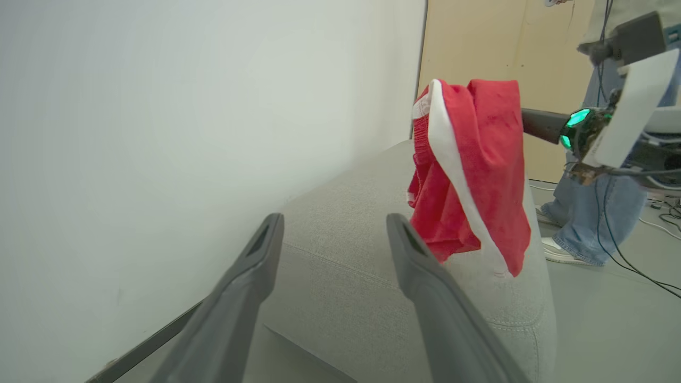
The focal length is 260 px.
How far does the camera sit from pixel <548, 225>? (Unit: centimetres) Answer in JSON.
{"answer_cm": 119.8}
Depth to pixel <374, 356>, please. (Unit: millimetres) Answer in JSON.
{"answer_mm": 424}
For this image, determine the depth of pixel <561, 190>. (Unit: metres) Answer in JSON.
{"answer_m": 1.067}
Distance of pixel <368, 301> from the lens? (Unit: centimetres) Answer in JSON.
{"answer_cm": 41.5}
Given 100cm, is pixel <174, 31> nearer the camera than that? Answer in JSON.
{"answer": true}
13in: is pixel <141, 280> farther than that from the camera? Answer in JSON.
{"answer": true}
